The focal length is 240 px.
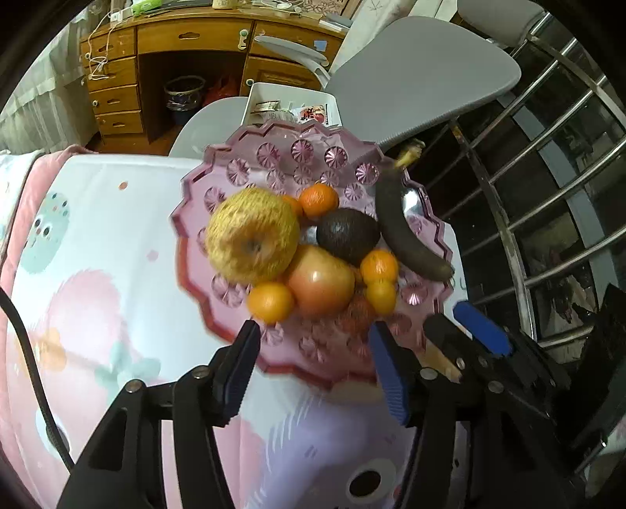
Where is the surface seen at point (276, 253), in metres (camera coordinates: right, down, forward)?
(-0.023, -0.008, 0.159)

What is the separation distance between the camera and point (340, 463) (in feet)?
0.62

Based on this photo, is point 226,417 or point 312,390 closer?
point 226,417

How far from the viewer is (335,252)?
22.6cm

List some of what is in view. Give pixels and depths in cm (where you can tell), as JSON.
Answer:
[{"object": "cartoon-print cloth", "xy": [98, 234]}, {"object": "orange", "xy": [270, 303], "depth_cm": 16.8}, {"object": "pink plate", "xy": [274, 156], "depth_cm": 24.9}]

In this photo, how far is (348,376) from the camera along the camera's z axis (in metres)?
0.16

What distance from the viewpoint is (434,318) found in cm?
14.0

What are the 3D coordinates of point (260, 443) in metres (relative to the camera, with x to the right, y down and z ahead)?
(-0.048, 0.166, 0.177)

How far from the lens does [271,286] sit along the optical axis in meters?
0.17

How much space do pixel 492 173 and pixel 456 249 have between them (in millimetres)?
240

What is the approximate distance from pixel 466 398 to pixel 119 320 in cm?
26.6

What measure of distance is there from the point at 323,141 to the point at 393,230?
0.446ft

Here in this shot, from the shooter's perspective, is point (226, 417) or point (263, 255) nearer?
point (226, 417)

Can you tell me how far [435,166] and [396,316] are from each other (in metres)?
0.55

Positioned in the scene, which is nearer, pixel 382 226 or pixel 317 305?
pixel 317 305

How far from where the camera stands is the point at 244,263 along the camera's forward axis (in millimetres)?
153

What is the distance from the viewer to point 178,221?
160 millimetres

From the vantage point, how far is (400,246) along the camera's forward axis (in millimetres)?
239
